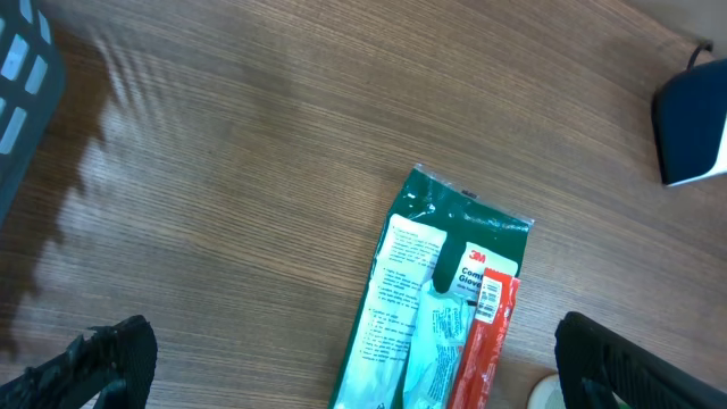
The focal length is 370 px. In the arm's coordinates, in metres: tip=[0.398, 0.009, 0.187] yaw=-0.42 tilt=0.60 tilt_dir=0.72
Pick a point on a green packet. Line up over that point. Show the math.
Green packet: pixel (450, 238)
Where the gripper would land: (293, 268)
Offset right in the picture: about 0.131 m
Offset up in the picture: about 0.023 m
Picture right, in the arm's axes = (cos(yaw), sin(yaw)) = (cos(-0.42), sin(-0.42)) = (0.913, -0.408)
Picture up, in the arm's axes = (-sin(yaw), cos(yaw)) = (0.408, 0.913)
Move = offset right * picture right + offset up * picture up = 0.131 * (0.913, -0.408) + 0.023 * (0.408, 0.913) = (0.129, -0.032) m
Goal = tip + move = (0.398, 0.009) + (0.129, -0.032) = (0.527, -0.023) m
Length of the move = sqrt(0.129^2 + (-0.032)^2) = 0.133 m
Lined up to begin with (within 0.02 m)? 0.133 >= 0.02, so no
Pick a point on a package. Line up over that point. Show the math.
Package: pixel (501, 284)
Where the gripper would land: (293, 268)
Offset right in the picture: about 0.179 m
Offset up in the picture: about -0.016 m
Picture right, in the arm's axes = (cos(yaw), sin(yaw)) = (cos(-0.42), sin(-0.42)) = (0.913, -0.408)
Picture up, in the arm's axes = (-sin(yaw), cos(yaw)) = (0.408, 0.913)
Move = offset right * picture right + offset up * picture up = 0.179 * (0.913, -0.408) + (-0.016) * (0.408, 0.913) = (0.157, -0.088) m
Goal = tip + move = (0.398, 0.009) + (0.157, -0.088) = (0.555, -0.079) m
Length of the move = sqrt(0.157^2 + (-0.088)^2) = 0.180 m
Lined up to begin with (within 0.02 m)? 0.180 >= 0.02, so no
